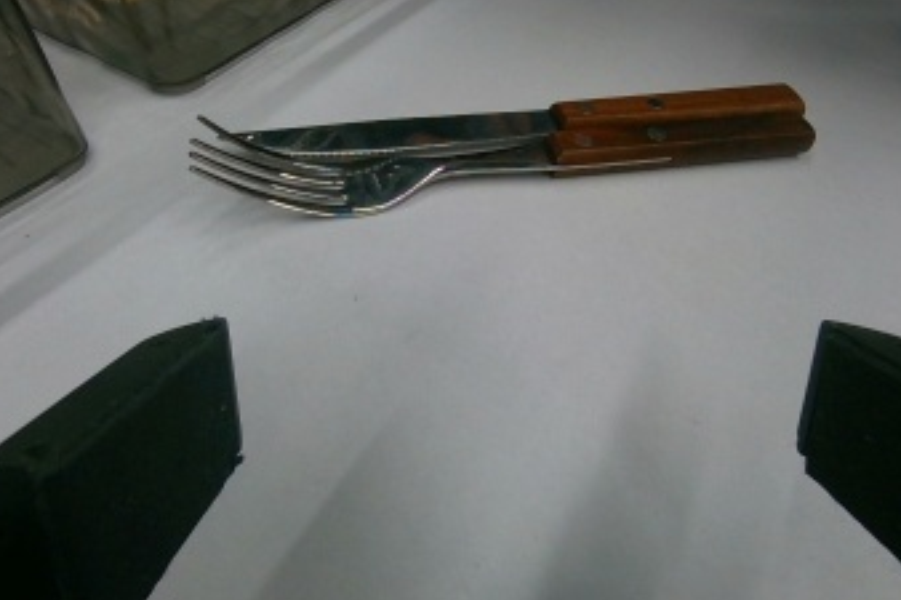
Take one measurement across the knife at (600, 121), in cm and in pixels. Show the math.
True span ≈ 18.5 cm
Edges: (263, 148), (803, 105)
Span in pixels = √((803 - 263)² + (148 - 105)²) = 542 px
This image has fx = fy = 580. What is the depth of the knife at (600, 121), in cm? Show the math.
Depth = focal length · true span / span in pixels = 580 · 18.5 / 542 = 19.8 cm
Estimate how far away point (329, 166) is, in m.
0.175
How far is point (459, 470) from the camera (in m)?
0.127
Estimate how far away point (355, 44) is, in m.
0.224
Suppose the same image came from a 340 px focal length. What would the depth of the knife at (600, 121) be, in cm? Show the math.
Depth = focal length · true span / span in pixels = 340 · 18.5 / 542 = 11.6 cm
